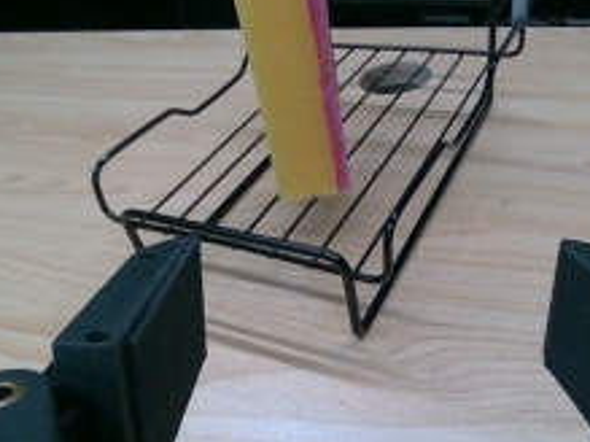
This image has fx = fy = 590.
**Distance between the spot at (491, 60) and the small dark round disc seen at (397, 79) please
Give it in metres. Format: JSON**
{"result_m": 0.079}

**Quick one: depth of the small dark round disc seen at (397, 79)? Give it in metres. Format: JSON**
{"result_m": 0.401}

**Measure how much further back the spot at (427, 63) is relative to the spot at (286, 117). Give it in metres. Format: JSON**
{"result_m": 0.169}

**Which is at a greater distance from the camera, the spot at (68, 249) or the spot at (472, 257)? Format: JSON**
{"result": "spot at (68, 249)"}

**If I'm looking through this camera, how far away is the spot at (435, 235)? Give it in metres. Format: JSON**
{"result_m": 0.270}

